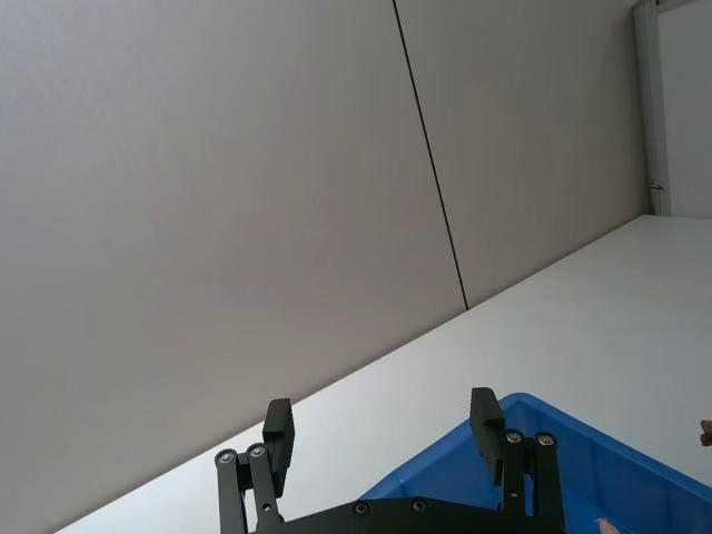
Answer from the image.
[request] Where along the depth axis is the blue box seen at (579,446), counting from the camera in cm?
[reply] Approximately 30.0 cm
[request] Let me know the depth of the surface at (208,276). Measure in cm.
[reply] Approximately 47.1 cm
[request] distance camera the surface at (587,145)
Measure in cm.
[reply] Approximately 69.2 cm
